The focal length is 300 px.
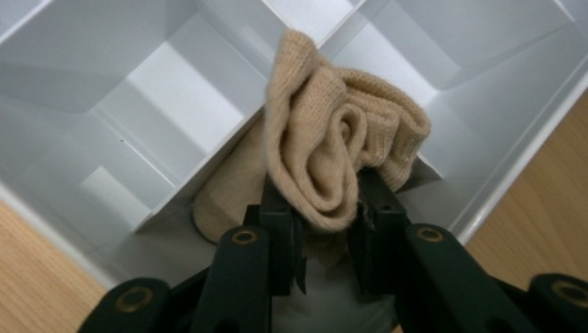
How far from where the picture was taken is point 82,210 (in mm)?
76

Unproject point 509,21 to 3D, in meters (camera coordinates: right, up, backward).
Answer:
(0.090, 0.060, -0.124)

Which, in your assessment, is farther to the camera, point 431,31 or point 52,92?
point 431,31

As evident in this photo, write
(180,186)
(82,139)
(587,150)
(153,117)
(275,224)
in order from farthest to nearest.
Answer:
(587,150) > (153,117) > (82,139) > (180,186) > (275,224)

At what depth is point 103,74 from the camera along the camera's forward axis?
0.123m

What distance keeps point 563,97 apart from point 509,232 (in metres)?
0.109

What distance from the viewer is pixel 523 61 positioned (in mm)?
117

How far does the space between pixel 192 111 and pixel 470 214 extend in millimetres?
119

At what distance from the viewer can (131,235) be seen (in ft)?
0.278

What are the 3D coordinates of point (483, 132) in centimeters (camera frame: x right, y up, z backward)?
(6.5, 1.2, -10.3)

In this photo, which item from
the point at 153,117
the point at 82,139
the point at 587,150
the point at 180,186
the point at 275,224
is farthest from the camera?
the point at 587,150

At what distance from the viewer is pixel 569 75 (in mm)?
88

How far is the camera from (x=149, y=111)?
0.454 feet

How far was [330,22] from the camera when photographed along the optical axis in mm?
153

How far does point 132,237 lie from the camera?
8.4 centimetres

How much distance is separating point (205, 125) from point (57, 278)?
0.095 m

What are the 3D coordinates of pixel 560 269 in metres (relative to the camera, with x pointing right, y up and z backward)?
(0.150, -0.058, -0.168)

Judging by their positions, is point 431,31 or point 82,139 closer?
point 82,139

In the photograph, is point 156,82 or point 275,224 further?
point 156,82

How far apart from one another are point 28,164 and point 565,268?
0.802 feet

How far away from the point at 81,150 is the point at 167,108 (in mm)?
42

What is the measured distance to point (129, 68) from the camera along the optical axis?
0.440 feet
